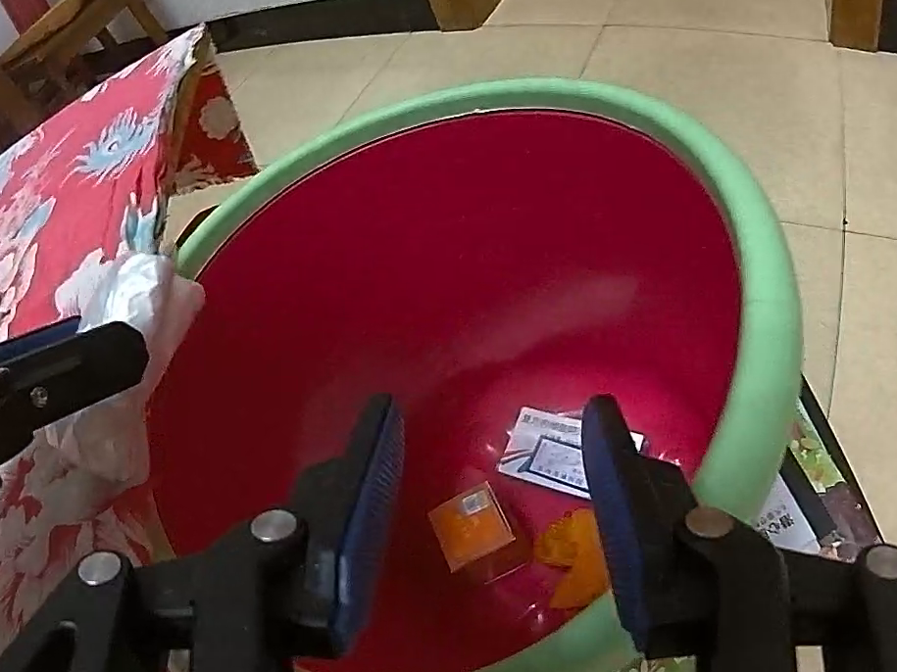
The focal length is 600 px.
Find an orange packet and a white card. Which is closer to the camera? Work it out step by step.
Orange packet: pixel (472, 528), depth ≈ 33.7 cm
White card: pixel (551, 456), depth ≈ 37.8 cm
Comparison: 33.7 < 37.8
Answer: orange packet
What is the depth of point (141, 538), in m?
0.14
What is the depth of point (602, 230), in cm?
27.8
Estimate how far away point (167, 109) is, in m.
0.29
